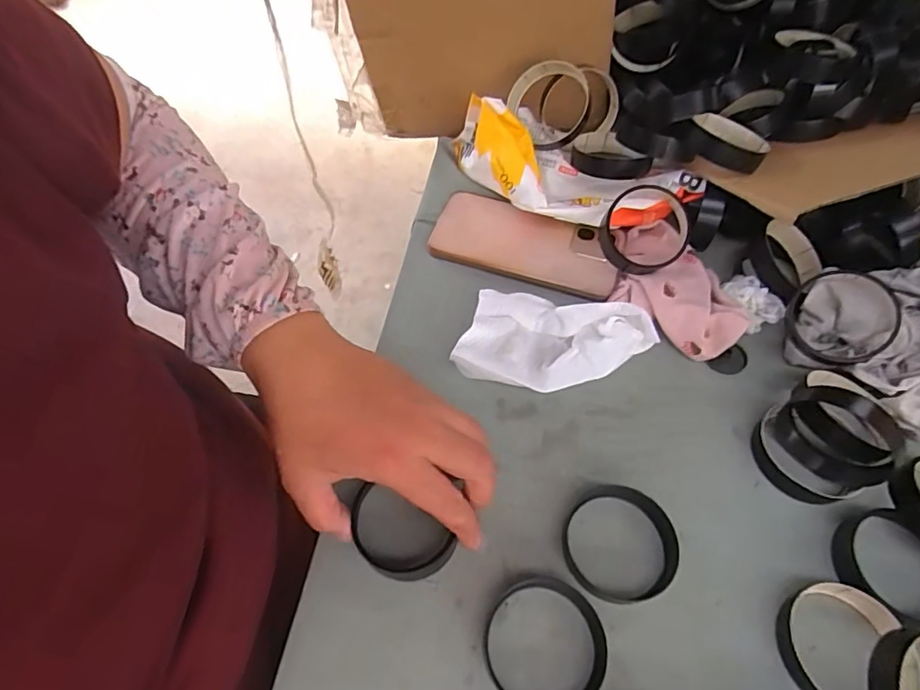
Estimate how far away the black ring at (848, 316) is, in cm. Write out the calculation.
Endpoints: (784, 319), (902, 319)
Real size ~ 8.8 cm
Size in pixels = 902 - 784 = 118 px
Focal length ~ 530 px
Depth = focal length * real size / size in pixels = 530 * 8.8 / 118 = 39.5 cm
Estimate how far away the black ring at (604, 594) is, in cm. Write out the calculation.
Endpoints: (620, 485), (620, 604)
Real size ~ 7.6 cm
Size in pixels = 604 - 485 = 119 px
Depth = focal length * real size / size in pixels = 530 * 7.6 / 119 = 33.8 cm
